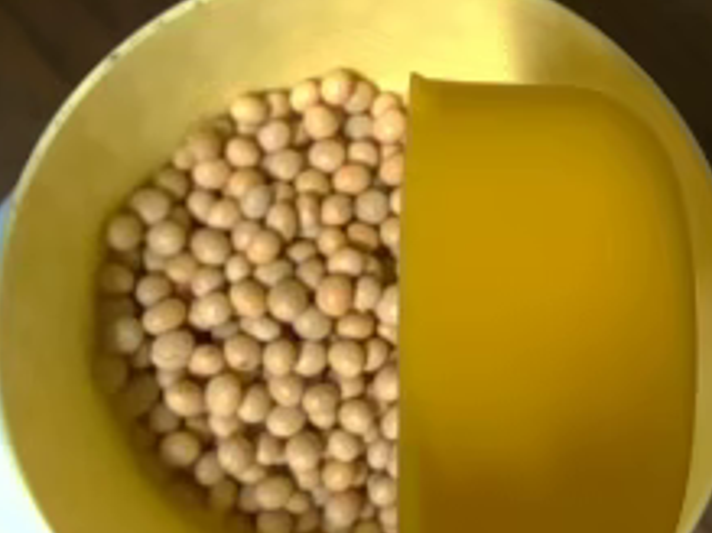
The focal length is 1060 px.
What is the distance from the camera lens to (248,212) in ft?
0.637

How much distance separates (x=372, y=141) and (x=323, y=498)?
0.225 feet

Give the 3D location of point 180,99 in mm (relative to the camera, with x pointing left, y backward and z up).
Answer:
(30, -183, 28)

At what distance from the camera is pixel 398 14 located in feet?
0.585

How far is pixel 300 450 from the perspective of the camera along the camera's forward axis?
194 mm

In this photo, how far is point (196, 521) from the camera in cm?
19.4

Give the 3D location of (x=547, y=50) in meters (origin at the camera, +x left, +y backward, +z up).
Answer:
(-0.031, -0.172, 0.034)

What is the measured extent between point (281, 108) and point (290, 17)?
0.026 m

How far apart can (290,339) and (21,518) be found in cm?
7.7

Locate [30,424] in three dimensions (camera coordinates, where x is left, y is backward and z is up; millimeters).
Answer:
(52, -168, -25)

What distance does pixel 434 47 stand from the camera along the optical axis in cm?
18.5

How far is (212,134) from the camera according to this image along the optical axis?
0.640 feet

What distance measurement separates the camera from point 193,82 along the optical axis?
182 millimetres

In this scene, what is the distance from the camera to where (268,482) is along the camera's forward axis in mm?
195

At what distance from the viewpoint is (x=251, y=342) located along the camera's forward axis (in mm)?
192
